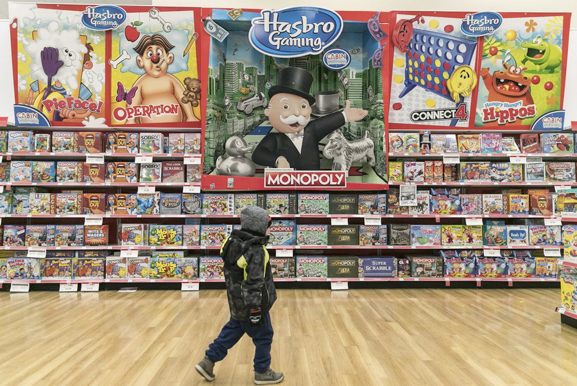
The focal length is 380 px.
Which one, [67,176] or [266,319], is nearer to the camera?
[266,319]

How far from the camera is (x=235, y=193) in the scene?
5.20 m

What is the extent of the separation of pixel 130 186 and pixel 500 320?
479 centimetres

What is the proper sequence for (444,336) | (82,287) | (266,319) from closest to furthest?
1. (266,319)
2. (444,336)
3. (82,287)

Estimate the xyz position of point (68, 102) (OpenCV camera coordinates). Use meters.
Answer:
(-2.98, -1.23, 5.10)

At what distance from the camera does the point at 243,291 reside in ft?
7.44

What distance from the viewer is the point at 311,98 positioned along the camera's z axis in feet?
17.0

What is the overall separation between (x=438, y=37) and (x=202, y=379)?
5050mm

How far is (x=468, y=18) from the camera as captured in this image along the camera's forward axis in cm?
510

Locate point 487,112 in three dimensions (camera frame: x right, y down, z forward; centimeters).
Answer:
(281, -114, 530)

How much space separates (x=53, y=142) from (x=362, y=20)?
4.49 meters

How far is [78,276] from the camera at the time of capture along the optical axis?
502 cm

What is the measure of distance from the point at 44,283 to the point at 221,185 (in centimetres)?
273

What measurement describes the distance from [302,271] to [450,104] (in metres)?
3.09

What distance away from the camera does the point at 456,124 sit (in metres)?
5.29

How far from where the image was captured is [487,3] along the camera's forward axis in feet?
19.2

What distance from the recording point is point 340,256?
16.7ft

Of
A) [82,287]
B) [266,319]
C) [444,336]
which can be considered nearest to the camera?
[266,319]

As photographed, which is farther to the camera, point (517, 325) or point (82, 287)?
point (82, 287)

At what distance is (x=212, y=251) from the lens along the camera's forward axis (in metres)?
5.47

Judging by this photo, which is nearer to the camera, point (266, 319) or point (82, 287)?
point (266, 319)

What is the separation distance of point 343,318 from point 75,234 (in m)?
3.72

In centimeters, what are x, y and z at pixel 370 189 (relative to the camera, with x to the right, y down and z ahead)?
(110, -5, 502)
